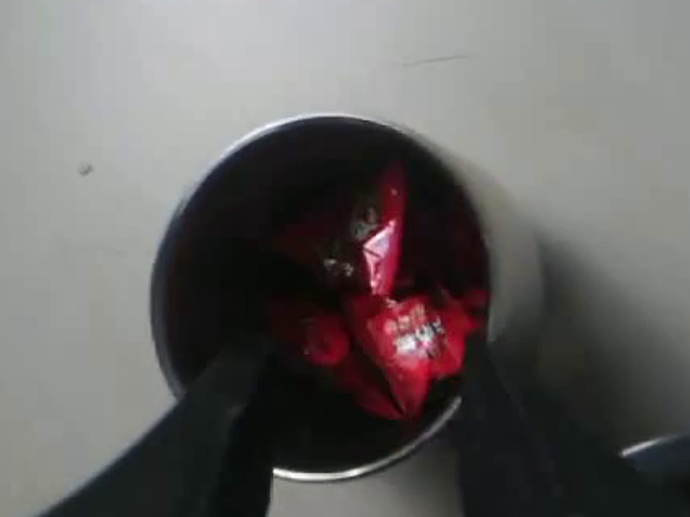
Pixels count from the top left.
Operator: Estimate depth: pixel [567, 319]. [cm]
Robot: 20.5
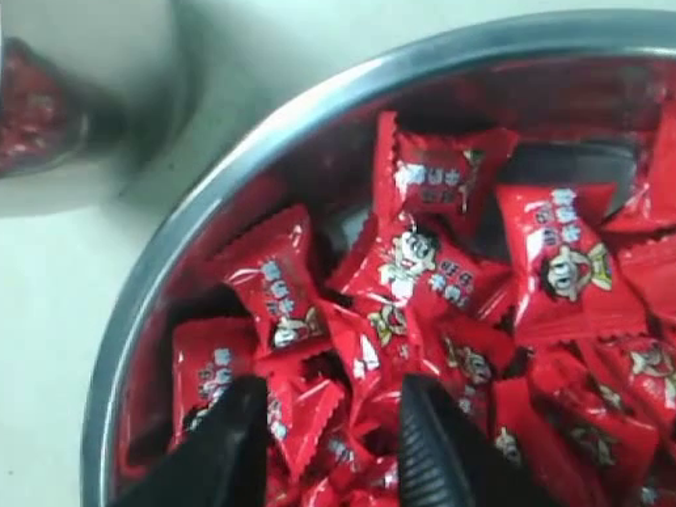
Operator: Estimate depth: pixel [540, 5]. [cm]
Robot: 15.5
